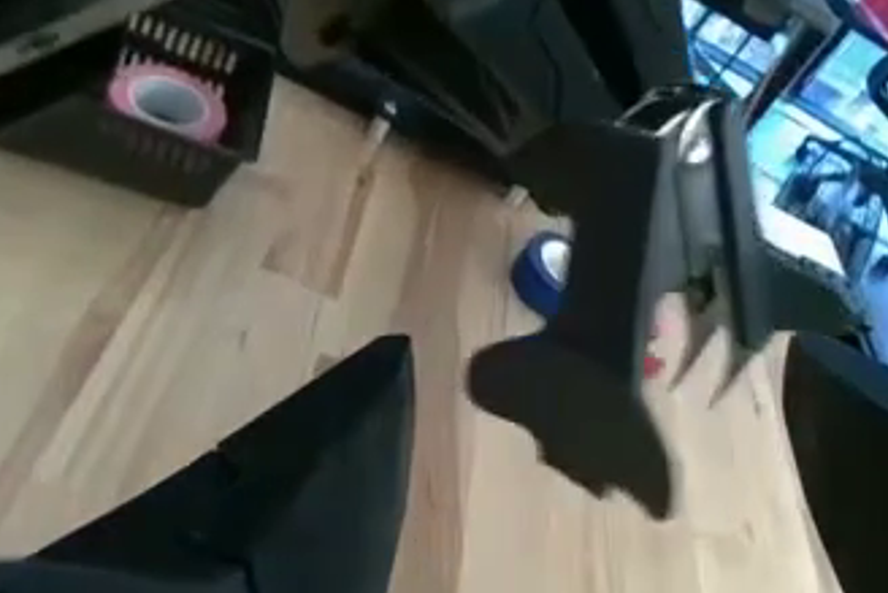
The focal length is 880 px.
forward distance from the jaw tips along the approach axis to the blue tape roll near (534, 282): 16 inches.
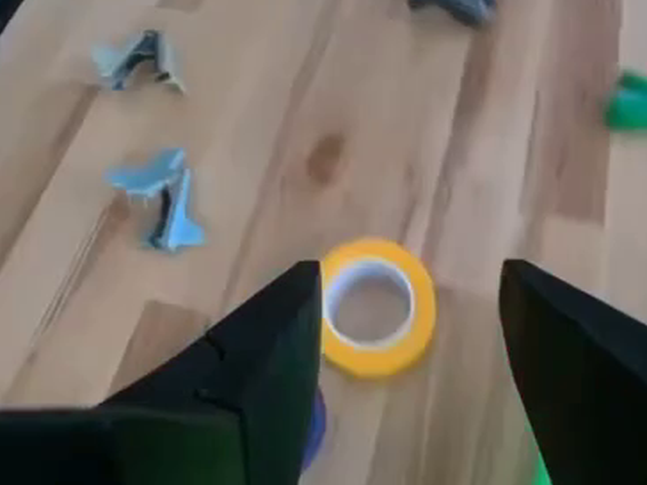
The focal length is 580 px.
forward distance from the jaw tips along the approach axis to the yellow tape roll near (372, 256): 6 inches.
